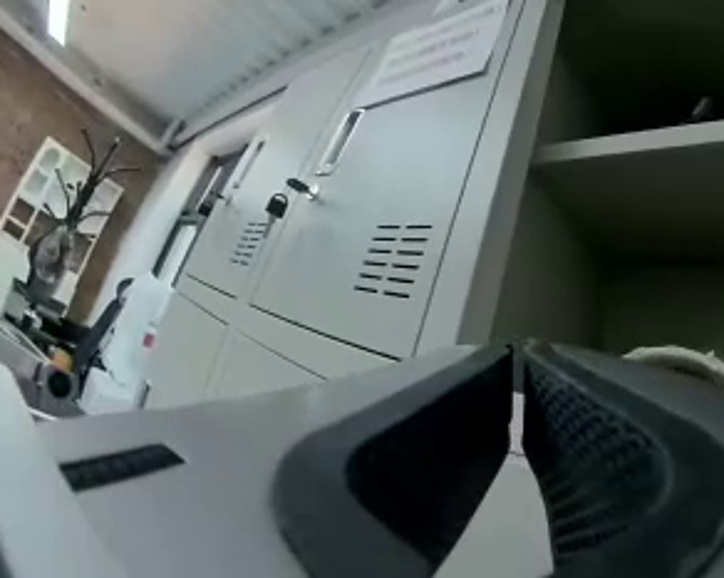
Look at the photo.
Question: Give me the depth of the shelf @ x=705, y=145. Answer in inches. Leave out the unit.
Answer: 7.1

Question: Depth reading at the spot at pixel x=281, y=157? Answer in inches. Leave out the unit.
Answer: 23.1

Question: Is the distance from the camera to the spot at pixel x=375, y=202 greater than the distance to the spot at pixel x=179, y=78?
Answer: no

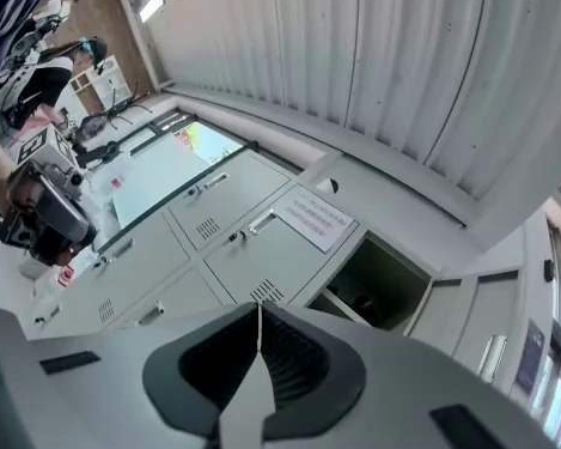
Question: Give me the depth of the locker bank @ x=224, y=236. Answer in inches. Leave out the unit.
Answer: 21.7

Question: Depth reading at the spot at pixel x=290, y=132? Answer in inches. Leave out the unit.
Answer: 66.5

Question: Is the distance from the camera to the printed notice @ x=315, y=218 greater than the distance to the spot at pixel x=354, y=140?
Answer: no

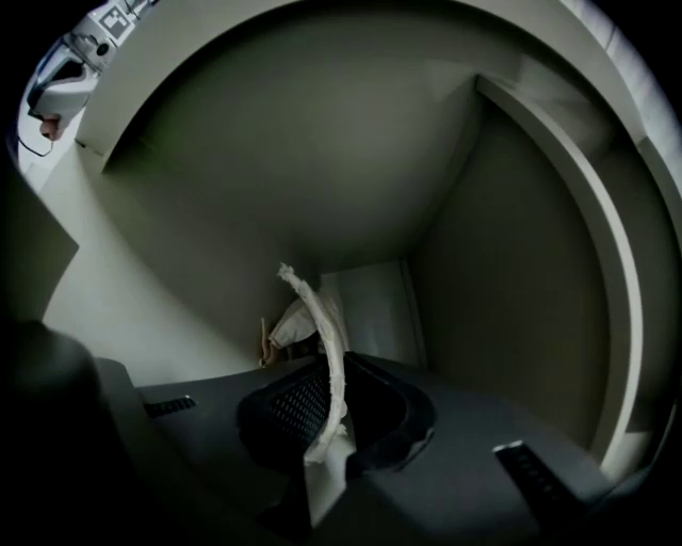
Question: Give me the depth of the spot at pixel x=283, y=369. Answer in inches. Leave out the unit.
Answer: 3.1

Question: Depth reading at the spot at pixel x=358, y=273? Answer in inches. Leave out the unit.
Answer: 13.4

Question: Is the distance from the camera to the spot at pixel x=339, y=278 greater than the distance to the spot at pixel x=408, y=368?
Answer: yes

